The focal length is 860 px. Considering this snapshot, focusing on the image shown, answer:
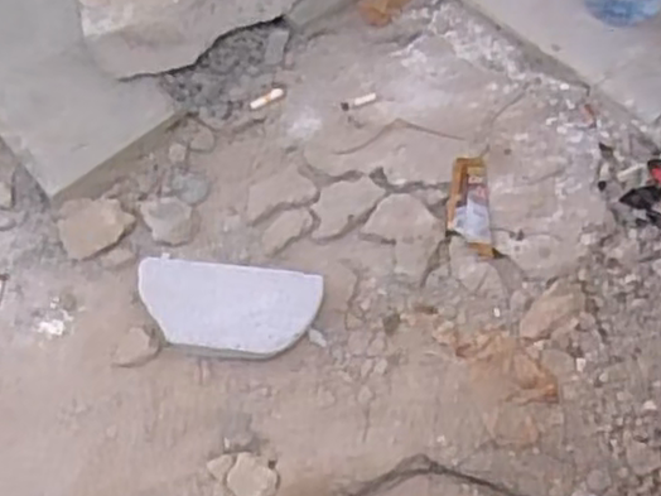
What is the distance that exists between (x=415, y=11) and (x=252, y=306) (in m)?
0.37

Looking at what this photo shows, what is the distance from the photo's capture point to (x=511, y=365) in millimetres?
678

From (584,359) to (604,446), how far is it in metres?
0.07

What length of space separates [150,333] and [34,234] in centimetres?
16.7

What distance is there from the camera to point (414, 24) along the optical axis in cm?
87.5

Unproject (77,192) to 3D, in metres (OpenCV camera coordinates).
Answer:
(-0.234, -0.052, 0.806)

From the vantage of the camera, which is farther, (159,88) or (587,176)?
(159,88)

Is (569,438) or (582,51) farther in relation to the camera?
(582,51)

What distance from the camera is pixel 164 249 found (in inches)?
30.82

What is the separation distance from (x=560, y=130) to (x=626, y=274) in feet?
0.52

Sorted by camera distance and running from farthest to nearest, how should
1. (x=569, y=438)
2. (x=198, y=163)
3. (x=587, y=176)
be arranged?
(x=198, y=163) > (x=587, y=176) > (x=569, y=438)

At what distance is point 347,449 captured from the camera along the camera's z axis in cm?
67.8

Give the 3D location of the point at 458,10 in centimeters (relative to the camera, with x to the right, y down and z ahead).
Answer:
(13.3, -24.6, 87.6)

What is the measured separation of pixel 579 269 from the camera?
27.79 inches

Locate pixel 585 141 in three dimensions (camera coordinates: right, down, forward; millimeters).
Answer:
(232, -96, 771)

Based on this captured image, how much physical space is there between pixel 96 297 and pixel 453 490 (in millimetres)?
349

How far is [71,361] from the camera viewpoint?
2.442 ft

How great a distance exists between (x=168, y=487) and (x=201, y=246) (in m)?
0.21

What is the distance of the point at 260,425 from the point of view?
2.285 ft

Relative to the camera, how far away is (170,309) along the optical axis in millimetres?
719

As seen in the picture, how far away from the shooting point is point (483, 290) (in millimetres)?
719

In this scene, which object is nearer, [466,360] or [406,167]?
[466,360]

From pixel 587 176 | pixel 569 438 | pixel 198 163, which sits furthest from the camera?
pixel 198 163
